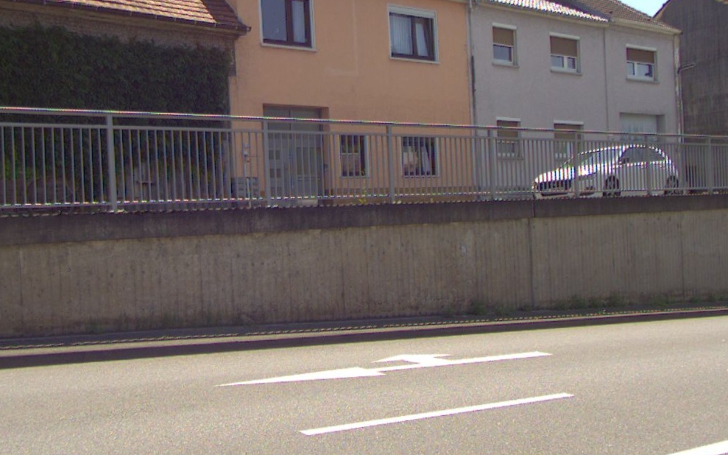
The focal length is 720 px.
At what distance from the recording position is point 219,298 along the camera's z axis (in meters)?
10.2

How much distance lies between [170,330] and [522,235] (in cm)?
763

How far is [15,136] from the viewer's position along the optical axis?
1429 centimetres

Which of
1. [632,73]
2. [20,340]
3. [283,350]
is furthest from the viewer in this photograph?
[632,73]

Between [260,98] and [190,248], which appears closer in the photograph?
[190,248]

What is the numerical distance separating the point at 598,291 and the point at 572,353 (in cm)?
682

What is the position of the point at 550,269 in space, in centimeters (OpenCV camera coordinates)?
(354, 80, 1492)

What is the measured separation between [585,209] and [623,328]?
377cm

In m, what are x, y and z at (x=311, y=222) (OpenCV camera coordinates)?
(-0.82, -0.07, 11.16)

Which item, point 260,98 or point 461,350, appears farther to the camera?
point 260,98

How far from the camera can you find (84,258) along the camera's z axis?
8.90 m

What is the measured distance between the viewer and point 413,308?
41.2 feet

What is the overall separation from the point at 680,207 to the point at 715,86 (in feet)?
90.9

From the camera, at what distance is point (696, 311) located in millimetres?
15588

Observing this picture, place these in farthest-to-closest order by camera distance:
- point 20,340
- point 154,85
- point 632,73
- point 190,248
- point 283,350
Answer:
1. point 632,73
2. point 154,85
3. point 190,248
4. point 283,350
5. point 20,340

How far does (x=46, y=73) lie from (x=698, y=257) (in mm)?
15253

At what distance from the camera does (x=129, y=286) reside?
30.5 ft

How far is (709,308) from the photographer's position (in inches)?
644

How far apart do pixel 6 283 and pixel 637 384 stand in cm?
710

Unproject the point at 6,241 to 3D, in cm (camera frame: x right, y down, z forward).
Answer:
(-435, 16, 828)

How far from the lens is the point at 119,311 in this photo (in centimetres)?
919

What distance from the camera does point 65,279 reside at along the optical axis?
8.74m

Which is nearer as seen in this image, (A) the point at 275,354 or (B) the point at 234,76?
(A) the point at 275,354
